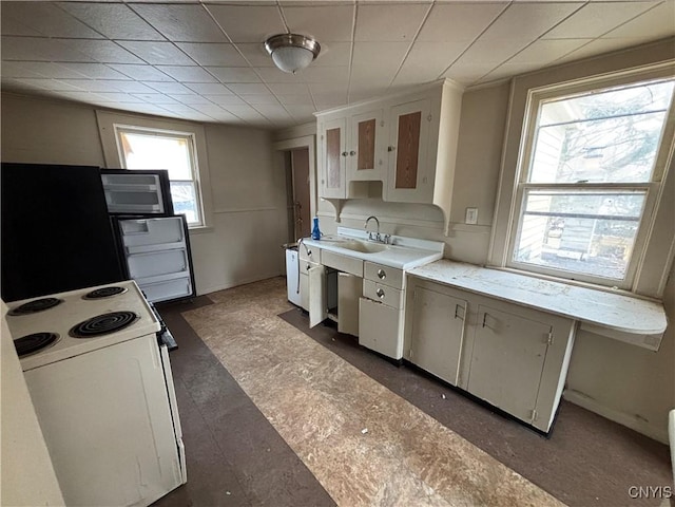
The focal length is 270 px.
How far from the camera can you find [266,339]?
8.88 feet

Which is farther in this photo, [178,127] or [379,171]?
[178,127]

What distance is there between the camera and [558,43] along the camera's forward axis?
1461mm

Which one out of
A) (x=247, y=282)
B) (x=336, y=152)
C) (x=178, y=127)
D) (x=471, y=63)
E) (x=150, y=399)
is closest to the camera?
(x=150, y=399)

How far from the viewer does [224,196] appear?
12.5 feet

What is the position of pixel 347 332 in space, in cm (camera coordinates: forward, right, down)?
(267, 10, 78)

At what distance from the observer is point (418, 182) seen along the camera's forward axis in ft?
7.25

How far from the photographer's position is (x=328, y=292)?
2951mm

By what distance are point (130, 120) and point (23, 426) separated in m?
3.24

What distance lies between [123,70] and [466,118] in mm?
2527

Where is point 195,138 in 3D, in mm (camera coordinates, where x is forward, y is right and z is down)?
(3443, -1819, -1468)

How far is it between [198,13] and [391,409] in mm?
2450

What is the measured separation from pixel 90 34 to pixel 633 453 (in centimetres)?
374

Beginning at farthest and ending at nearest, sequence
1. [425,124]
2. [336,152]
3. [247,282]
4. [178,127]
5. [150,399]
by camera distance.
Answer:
[247,282]
[178,127]
[336,152]
[425,124]
[150,399]

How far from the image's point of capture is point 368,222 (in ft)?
9.79

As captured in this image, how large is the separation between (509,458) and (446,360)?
24.8 inches

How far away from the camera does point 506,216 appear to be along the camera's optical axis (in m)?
2.08

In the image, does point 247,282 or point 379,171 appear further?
point 247,282

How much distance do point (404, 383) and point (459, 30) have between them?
7.39ft

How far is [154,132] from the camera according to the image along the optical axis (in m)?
3.22

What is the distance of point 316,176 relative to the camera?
360 cm

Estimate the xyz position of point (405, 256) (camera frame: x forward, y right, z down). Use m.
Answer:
(2.35, 0.60, 0.02)
